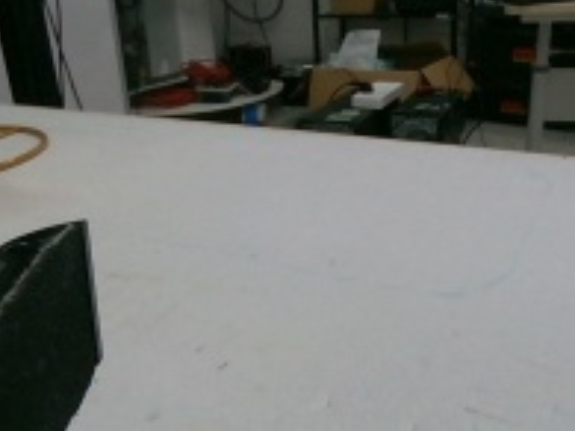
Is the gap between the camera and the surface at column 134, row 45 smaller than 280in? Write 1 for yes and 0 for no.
1
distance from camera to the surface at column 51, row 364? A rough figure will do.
It's about 8cm away.
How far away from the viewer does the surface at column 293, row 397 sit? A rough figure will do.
Depth: 21cm.
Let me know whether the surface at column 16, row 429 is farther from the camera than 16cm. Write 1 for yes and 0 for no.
0
